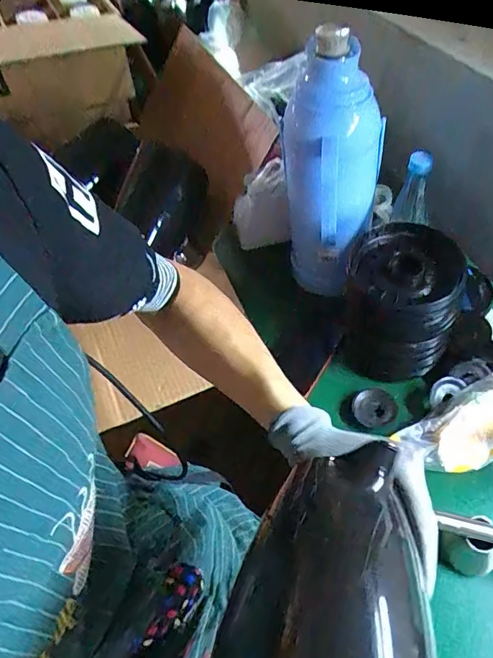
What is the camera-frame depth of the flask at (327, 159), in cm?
62.1
